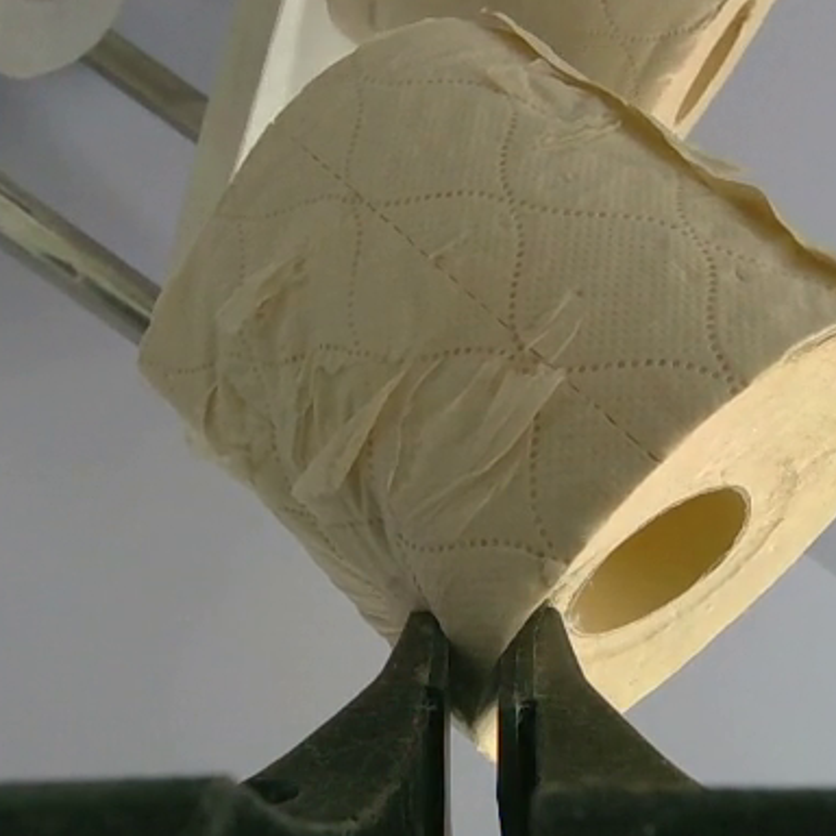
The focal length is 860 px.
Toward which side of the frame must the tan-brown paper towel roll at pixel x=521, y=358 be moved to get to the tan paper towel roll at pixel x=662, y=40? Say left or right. right
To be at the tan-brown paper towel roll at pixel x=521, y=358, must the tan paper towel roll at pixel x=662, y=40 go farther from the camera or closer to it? closer
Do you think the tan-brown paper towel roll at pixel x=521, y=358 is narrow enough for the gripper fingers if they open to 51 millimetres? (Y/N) N
